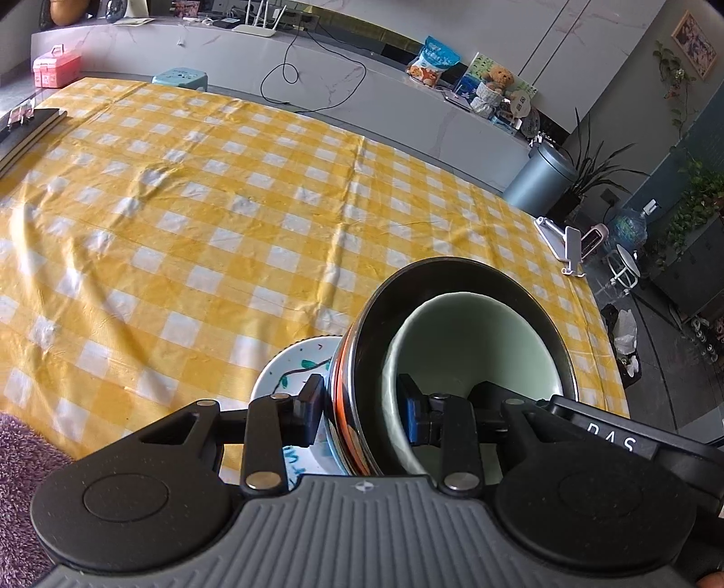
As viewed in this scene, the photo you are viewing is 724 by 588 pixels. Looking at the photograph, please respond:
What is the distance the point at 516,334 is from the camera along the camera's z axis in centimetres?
15.2

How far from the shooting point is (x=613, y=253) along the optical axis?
164.2cm

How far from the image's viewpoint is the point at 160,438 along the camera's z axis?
0.240 ft

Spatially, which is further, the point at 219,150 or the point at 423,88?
the point at 423,88

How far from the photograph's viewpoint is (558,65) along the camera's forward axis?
1.164 m

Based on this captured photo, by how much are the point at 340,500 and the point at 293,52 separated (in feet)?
5.018

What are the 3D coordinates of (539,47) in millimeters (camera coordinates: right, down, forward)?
(853, -1236, 1116)

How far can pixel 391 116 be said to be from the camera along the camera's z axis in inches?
52.50

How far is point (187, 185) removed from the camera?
0.320 m

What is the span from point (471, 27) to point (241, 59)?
104.9 cm

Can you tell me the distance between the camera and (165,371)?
21.3cm

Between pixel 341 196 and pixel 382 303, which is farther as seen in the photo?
pixel 341 196

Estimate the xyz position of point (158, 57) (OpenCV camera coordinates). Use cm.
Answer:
(-95.3, -113.9, 103.8)

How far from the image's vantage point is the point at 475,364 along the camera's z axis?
0.533ft

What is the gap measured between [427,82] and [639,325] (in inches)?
70.80

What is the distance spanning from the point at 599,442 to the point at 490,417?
1.39 inches

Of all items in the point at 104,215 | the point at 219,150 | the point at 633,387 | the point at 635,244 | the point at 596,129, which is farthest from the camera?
the point at 635,244

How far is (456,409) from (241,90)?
63.07 inches

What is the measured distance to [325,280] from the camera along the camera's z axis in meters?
0.318

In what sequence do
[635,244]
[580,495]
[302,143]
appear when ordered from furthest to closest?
[635,244], [302,143], [580,495]

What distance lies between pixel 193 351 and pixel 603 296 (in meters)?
1.943

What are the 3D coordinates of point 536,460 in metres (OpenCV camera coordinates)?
(0.038, 0.035, 0.061)

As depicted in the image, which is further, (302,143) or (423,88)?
(423,88)
